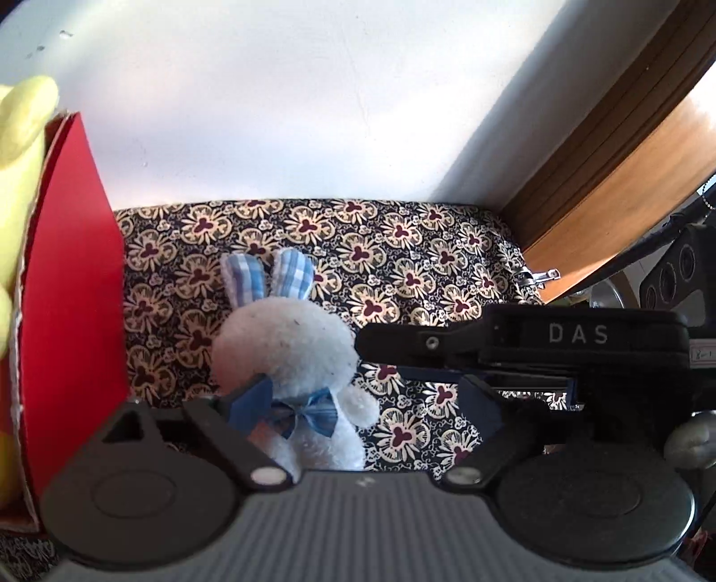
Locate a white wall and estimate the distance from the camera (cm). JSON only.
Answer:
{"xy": [267, 112], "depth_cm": 19.3}

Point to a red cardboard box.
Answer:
(71, 290)

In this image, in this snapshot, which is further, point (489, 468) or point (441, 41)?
point (441, 41)

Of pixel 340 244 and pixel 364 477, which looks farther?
pixel 340 244

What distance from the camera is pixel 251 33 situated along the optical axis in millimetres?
134

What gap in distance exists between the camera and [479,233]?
0.337 metres

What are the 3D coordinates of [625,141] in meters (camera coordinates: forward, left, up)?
(0.207, -0.240, 0.146)

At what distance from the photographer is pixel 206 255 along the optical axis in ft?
0.754

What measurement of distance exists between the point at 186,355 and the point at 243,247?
9.6 cm

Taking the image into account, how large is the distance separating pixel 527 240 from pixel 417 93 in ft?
0.717

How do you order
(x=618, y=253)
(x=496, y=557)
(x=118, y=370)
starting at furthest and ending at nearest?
1. (x=618, y=253)
2. (x=118, y=370)
3. (x=496, y=557)

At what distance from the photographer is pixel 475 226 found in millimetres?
339

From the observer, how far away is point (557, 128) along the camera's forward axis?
253 mm

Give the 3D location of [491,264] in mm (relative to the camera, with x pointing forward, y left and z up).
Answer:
(323, -130, 35)

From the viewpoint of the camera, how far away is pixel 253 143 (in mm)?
212

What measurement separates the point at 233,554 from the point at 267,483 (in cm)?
1.9

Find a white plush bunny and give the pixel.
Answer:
[286, 349]

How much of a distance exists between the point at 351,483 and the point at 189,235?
9.40 inches

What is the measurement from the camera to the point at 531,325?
0.258ft

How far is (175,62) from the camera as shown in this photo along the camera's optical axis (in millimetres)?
130
